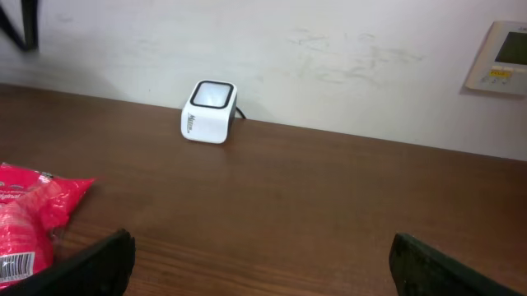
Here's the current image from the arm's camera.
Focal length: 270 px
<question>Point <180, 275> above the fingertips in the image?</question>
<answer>no</answer>
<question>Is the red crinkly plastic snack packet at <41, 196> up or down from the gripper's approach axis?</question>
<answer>down</answer>
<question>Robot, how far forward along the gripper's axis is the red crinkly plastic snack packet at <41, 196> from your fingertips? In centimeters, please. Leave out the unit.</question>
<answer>16.1</answer>
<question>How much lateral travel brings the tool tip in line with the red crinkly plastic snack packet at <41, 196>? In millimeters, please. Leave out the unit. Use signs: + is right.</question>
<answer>-236</answer>
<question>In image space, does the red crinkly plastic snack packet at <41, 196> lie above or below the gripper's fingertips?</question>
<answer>above</answer>
